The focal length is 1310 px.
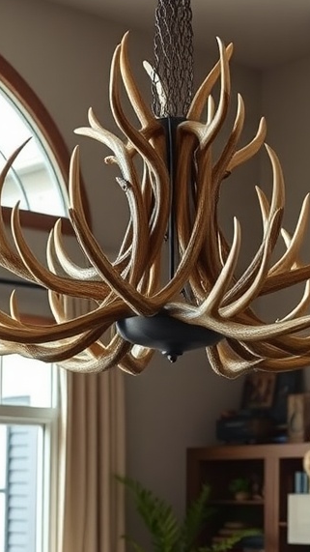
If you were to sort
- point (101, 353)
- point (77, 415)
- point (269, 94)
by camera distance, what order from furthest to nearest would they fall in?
point (269, 94) > point (77, 415) > point (101, 353)

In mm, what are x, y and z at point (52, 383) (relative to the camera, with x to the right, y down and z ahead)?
(-662, 692, 8463)

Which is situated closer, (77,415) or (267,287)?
(267,287)

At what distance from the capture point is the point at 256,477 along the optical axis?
9.26 m

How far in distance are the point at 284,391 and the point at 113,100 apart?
5621mm

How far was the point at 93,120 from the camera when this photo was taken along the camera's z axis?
4.56 meters

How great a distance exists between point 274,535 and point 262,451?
0.57 m

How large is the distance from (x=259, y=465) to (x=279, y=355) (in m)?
5.33

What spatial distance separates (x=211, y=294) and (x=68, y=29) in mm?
5457

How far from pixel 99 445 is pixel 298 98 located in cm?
305

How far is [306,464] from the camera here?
7945 mm

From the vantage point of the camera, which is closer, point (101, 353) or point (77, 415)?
point (101, 353)

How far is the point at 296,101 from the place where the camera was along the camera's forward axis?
9745mm

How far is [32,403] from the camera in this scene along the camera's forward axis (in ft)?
27.4

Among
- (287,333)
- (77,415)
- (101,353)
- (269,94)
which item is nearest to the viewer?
(287,333)

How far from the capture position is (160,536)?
8625 millimetres

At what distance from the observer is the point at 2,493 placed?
819 cm

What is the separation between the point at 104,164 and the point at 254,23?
1412 mm

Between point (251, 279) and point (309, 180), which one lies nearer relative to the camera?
point (251, 279)

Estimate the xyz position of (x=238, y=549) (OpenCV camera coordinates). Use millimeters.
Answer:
(583, 1920, 9130)

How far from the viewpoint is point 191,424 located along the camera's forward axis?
9391mm

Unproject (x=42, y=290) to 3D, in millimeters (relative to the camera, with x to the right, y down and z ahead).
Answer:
(-725, 94, 8512)

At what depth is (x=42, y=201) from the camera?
8.58 metres
